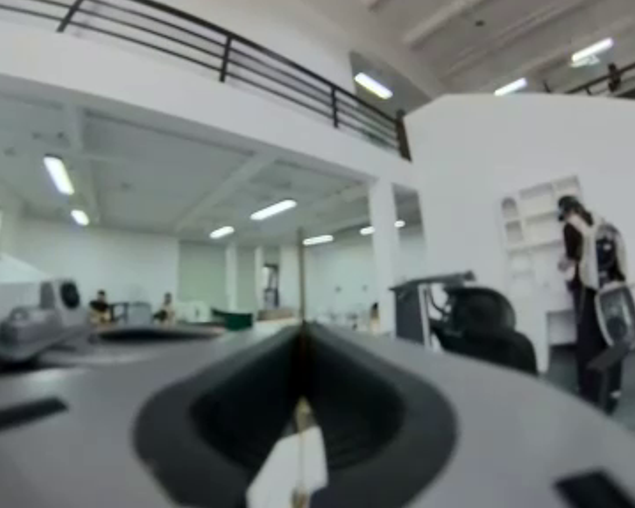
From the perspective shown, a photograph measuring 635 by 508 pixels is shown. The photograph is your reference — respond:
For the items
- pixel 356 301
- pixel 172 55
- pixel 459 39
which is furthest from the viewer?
pixel 356 301

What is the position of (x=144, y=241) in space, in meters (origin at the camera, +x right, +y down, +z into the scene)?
(-4.298, -0.162, 5.895)

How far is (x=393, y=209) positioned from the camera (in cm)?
324.1

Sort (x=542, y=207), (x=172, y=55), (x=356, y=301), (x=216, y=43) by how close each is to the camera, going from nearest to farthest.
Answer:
(x=172, y=55) → (x=216, y=43) → (x=542, y=207) → (x=356, y=301)

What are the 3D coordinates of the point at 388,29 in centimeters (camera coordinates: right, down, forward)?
(157.6, -459.2, 421.5)

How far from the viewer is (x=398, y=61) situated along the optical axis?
14.169 feet

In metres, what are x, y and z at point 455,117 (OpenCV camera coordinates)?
(1.972, -1.820, 3.163)

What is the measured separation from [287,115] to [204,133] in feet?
2.726

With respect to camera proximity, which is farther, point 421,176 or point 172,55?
point 421,176

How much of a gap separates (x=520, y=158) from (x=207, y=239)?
22.287 ft

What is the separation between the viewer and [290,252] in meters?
7.968

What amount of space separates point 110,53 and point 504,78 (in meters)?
8.274

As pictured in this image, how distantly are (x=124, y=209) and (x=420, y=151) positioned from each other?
17.694 ft

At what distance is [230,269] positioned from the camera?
7.201 metres

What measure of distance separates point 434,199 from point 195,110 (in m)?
3.123

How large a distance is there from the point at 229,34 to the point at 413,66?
14.480 ft

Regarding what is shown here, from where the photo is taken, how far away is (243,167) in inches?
114.15

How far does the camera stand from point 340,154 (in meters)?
2.736

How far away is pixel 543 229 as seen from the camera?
240.0 cm

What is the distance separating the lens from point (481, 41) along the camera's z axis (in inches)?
167.87

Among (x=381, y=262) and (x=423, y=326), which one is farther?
(x=381, y=262)

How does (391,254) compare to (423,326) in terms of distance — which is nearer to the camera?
(423,326)

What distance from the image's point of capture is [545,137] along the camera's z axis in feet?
7.576
